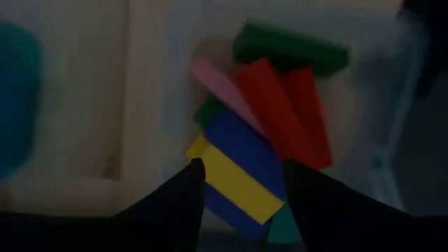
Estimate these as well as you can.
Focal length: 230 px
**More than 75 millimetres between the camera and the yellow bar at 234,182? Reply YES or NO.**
YES

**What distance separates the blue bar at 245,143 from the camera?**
154 millimetres

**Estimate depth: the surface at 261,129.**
142 millimetres

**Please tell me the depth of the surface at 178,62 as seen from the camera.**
172 millimetres

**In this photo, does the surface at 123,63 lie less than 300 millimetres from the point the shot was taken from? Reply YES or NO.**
YES

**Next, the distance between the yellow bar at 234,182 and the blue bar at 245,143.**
31 millimetres

